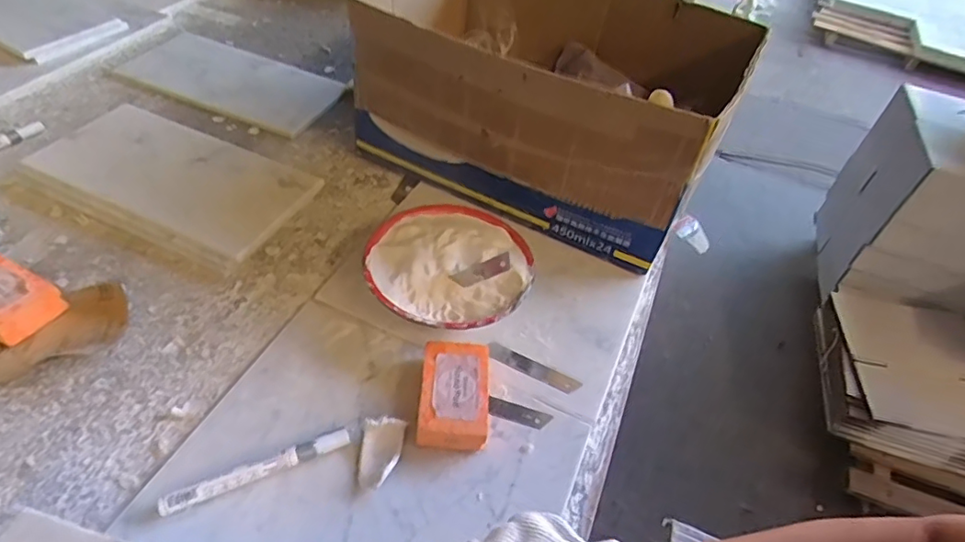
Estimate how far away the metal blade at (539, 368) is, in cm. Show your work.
Edges: (488, 347), (577, 389)
Physical size ≈ 9.7 cm
Size in pixels = √((577 − 488)² + (389 − 347)²) = 98 px
Focal length ≈ 580 px
Depth = focal length × physical size / size in pixels = 580 × 9.7 / 98 = 57.4 cm
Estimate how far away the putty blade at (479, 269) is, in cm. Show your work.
Edges: (450, 279), (510, 256)
Physical size ≈ 6.1 cm
Size in pixels = √((510 − 450)² + (279 − 256)²) = 64 px
Depth = focal length × physical size / size in pixels = 580 × 6.1 / 64 = 55.3 cm
